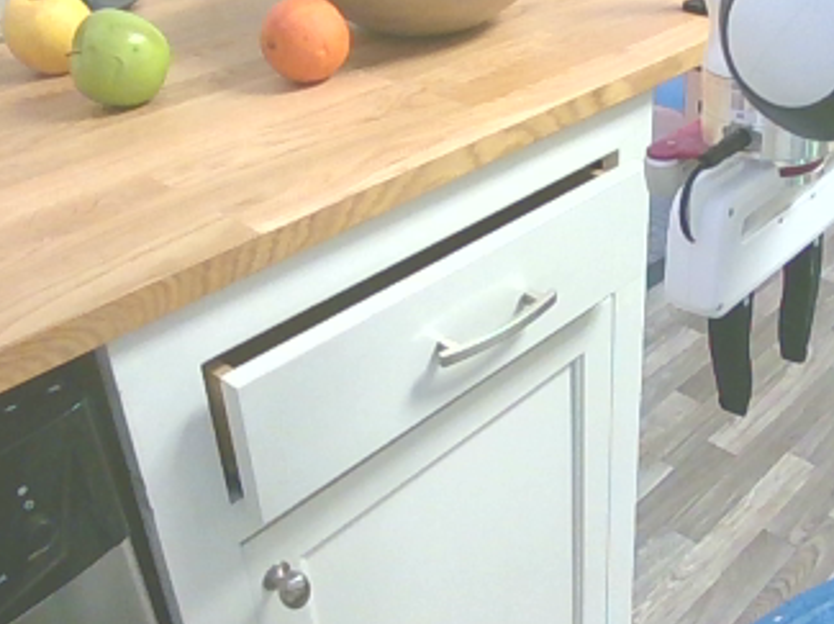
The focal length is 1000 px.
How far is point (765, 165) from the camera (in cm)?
58.2
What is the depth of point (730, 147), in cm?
56.6
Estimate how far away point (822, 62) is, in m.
0.426
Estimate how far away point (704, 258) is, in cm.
55.7
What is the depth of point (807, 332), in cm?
69.6
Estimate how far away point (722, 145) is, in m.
0.565
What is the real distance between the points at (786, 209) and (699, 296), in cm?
9.1
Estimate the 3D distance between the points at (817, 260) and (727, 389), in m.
0.109
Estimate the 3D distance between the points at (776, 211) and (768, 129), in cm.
5.8
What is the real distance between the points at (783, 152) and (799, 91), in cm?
13.7
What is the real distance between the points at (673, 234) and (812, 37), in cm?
16.9
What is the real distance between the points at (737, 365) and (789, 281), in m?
0.083
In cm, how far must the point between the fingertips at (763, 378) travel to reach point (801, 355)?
3.5
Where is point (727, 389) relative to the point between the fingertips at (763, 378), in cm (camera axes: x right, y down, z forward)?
-3.0, 0.3, -3.0
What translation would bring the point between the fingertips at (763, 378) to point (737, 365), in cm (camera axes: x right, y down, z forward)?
-2.7, -1.5, -4.9
